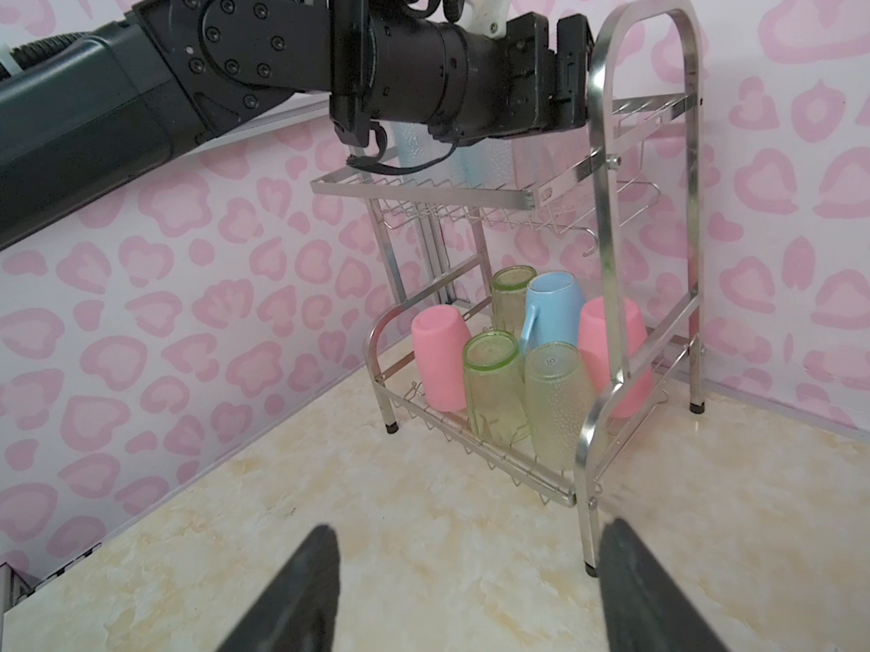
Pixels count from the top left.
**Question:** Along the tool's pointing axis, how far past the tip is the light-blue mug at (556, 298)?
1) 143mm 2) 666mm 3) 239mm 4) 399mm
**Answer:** 4)

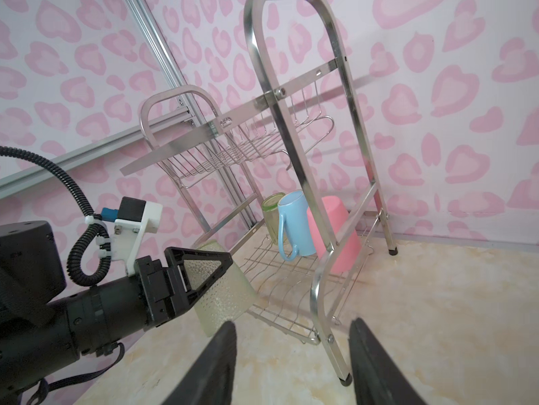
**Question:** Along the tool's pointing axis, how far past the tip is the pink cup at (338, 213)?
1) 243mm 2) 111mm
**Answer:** 1)

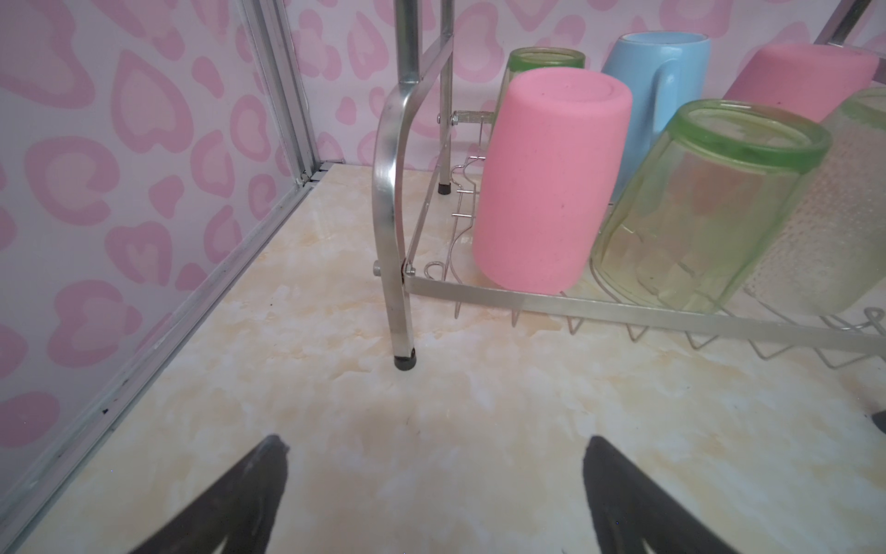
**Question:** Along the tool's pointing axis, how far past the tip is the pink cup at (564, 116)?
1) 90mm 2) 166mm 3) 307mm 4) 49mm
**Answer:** 1)

